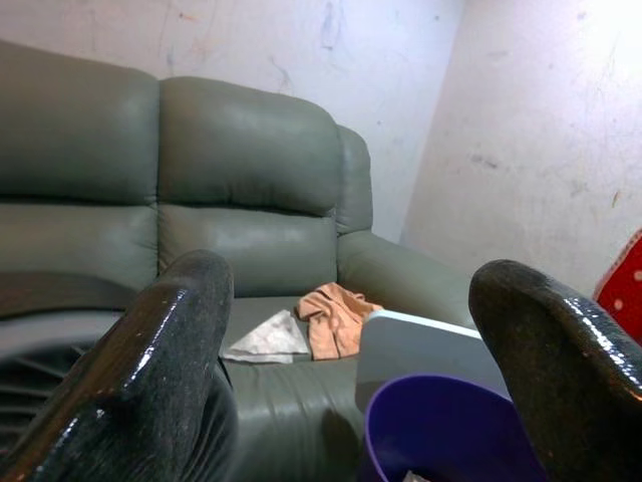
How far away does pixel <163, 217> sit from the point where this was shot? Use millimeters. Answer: 1043 mm
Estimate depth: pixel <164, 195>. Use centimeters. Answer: 104.4 cm
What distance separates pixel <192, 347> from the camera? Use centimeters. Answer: 7.4 cm
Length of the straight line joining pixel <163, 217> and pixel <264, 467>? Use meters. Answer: 0.652 m
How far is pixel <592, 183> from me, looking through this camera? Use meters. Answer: 1.151 m
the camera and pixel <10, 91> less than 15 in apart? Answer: no
